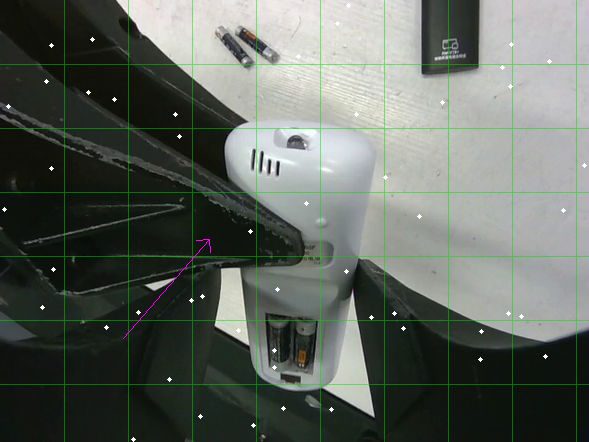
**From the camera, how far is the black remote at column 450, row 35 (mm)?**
260 millimetres

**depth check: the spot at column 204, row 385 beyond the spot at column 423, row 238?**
Yes

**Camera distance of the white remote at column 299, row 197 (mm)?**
101 millimetres

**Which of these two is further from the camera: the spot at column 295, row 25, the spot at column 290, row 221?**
The spot at column 295, row 25

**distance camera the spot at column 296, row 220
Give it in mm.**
105 millimetres

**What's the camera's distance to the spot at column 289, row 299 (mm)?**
132 millimetres

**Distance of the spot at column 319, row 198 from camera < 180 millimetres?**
Yes

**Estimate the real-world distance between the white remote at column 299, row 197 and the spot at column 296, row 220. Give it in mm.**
8 millimetres

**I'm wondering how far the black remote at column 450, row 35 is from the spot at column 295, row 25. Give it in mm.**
125 millimetres

